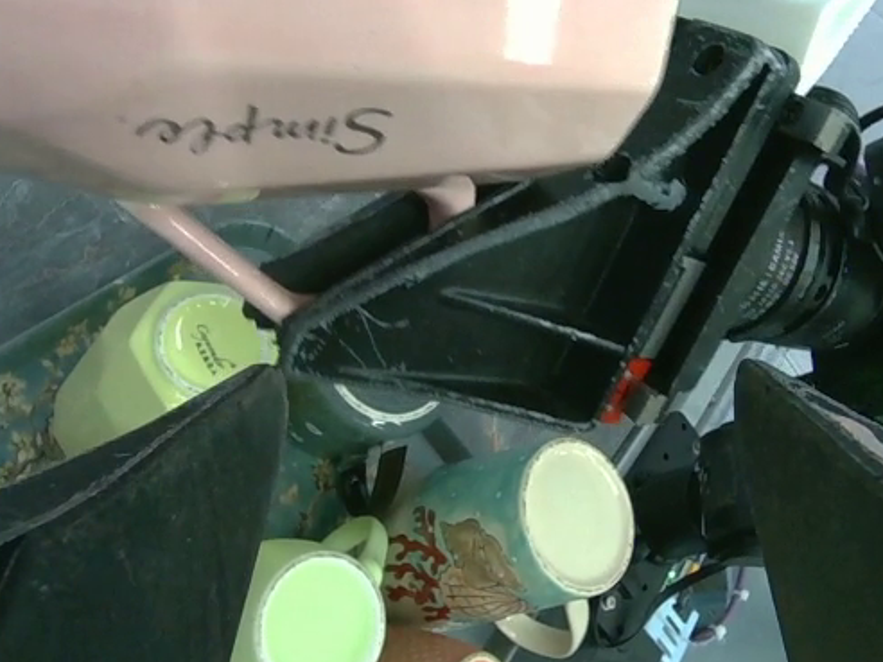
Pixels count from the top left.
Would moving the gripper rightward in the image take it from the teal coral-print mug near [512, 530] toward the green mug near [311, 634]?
no
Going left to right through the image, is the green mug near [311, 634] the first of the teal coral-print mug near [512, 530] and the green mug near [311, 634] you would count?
yes
